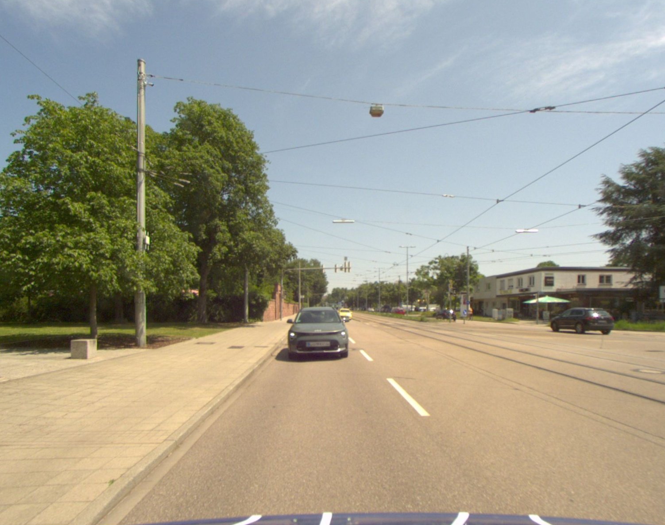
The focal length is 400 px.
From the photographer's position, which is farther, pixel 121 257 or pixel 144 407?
pixel 121 257

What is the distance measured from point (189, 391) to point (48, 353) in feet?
27.3

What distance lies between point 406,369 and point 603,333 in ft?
63.3

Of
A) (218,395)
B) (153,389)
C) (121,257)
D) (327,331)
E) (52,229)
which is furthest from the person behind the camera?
(52,229)

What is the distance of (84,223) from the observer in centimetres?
1477

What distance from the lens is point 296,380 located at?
896 cm

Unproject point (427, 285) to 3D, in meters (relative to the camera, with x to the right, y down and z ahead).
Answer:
(18.54, 4.76, 79.61)

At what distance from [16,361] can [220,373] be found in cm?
601

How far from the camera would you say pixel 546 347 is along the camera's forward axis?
51.0 feet

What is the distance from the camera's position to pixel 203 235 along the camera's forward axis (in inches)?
930

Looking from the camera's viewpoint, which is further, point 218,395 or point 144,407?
point 218,395

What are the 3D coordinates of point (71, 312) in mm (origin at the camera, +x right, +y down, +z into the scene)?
(-20279, 3981, 30590)

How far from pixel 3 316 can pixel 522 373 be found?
36.4 meters

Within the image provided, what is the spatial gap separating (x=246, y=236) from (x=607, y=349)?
19.2 metres

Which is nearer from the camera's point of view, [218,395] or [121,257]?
[218,395]

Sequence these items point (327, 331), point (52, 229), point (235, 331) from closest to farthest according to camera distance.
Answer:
point (327, 331) → point (52, 229) → point (235, 331)

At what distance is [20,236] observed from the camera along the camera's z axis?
12.6m

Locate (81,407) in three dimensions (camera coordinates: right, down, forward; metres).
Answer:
(-4.04, 2.33, 6.17)

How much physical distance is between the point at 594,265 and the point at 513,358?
4992cm

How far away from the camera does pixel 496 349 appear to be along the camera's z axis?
14.8 metres

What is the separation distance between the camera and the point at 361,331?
22954mm

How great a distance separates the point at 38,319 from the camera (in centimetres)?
2993

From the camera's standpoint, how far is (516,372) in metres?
9.73
